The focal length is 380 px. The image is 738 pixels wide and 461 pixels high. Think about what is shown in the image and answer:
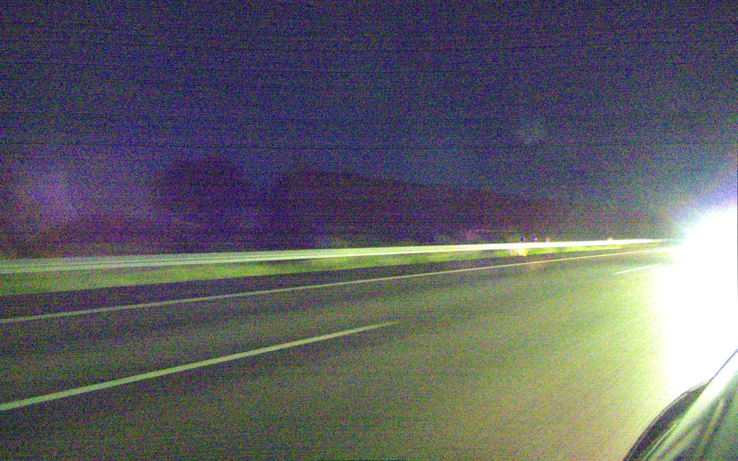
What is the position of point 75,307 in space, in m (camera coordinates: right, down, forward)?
(-5.31, 1.44, 7.02)

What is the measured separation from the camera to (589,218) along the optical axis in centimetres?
4519

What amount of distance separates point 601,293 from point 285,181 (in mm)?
34940

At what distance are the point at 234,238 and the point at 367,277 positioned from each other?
861cm

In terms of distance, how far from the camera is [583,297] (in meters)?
8.34

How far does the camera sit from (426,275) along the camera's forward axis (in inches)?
484

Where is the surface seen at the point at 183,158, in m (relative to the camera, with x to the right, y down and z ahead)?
(-19.79, -7.16, 41.93)

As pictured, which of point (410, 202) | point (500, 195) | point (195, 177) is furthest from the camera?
point (195, 177)

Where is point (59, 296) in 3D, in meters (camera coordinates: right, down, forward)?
(-6.53, 1.44, 8.19)

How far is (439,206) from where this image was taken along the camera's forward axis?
27701 millimetres

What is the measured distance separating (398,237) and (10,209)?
85.7 feet

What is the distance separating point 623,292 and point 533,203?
96.7ft

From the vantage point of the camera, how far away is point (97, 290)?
28.7 ft

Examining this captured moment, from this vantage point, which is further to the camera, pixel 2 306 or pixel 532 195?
pixel 532 195

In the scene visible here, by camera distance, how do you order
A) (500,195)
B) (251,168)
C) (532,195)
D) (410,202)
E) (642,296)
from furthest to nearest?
(532,195), (500,195), (410,202), (251,168), (642,296)

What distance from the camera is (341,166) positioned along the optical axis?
49814 millimetres

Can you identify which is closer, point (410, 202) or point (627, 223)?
point (410, 202)

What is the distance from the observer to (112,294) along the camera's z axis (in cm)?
840

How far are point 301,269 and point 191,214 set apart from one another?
33.1 m

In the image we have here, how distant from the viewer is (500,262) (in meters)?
17.0

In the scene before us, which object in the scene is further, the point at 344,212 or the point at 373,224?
the point at 373,224

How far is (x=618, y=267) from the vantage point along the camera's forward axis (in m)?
15.3

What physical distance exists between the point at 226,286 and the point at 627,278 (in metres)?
11.8
